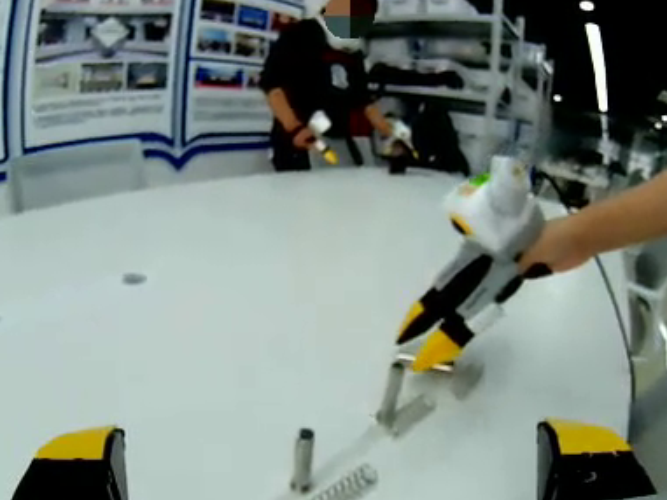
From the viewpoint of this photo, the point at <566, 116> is 420.7 cm away.
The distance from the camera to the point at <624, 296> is 55.9 cm.
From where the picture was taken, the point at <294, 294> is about 48.2 cm away.
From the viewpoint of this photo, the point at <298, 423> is 27.5 cm away.
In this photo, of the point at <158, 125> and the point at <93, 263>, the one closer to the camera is the point at <93, 263>.
